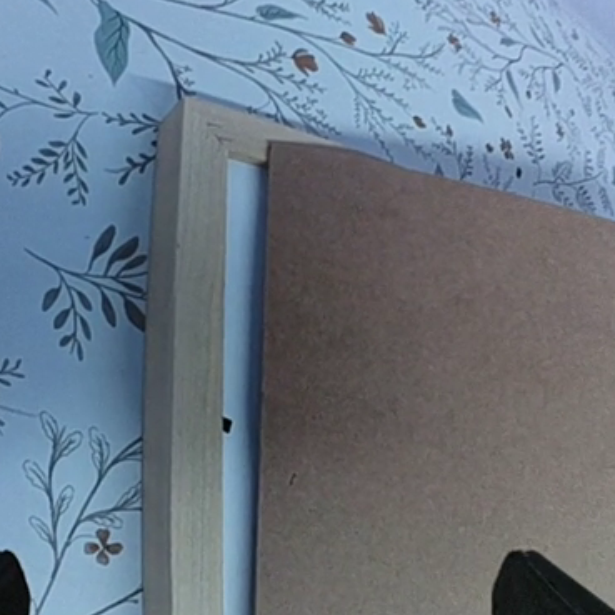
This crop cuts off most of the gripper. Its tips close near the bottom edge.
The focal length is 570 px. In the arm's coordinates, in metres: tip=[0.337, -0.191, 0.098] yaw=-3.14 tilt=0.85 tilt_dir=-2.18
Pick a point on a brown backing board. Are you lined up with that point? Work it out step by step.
Brown backing board: pixel (504, 374)
Going straight down, the gripper lands at: (99, 515)
Gap right in the image ≈ 0.143 m
Gap up in the image ≈ 0.050 m
Image right, in the arm's axes = (cos(yaw), sin(yaw)) = (cos(-3.14), sin(-3.14)) = (-1.000, -0.002)
Image up, in the arm's axes = (-sin(yaw), cos(yaw)) = (0.002, -1.000)
Move = gap right · image right + gap up · image up = 0.143 · (-1.000, -0.002) + 0.050 · (0.002, -1.000) = (-0.143, -0.050) m
New position = tip + move = (0.337, -0.191) + (-0.143, -0.050) = (0.194, -0.241) m
Distance to move = √((-0.143)² + (-0.050)²) = 0.151 m
Lined up (within 0.02 m)? 0.151 ≥ 0.02, so no
